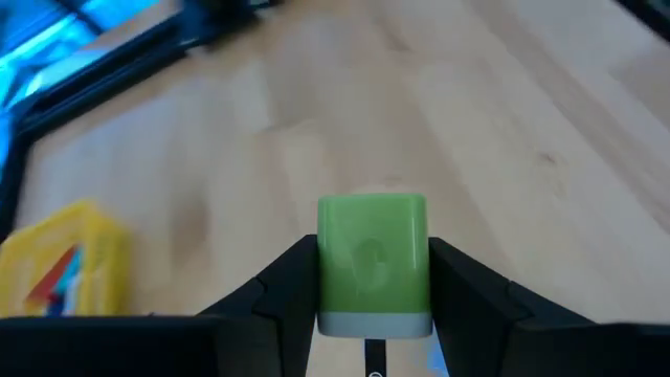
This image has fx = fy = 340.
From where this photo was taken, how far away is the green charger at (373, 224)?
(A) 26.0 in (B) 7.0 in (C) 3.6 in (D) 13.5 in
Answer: C
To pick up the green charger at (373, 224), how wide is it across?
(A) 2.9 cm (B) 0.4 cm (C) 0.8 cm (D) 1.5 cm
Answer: A
